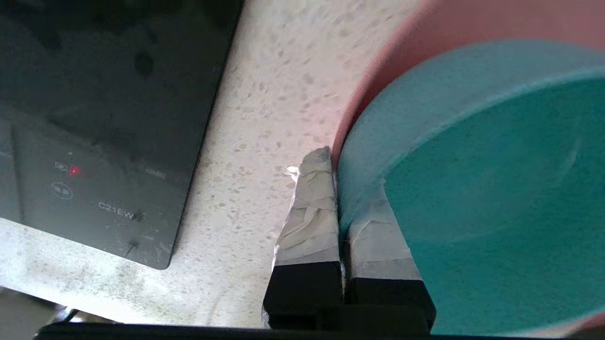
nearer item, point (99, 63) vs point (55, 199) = point (99, 63)
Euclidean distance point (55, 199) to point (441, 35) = 8.8in
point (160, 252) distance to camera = 8.0in
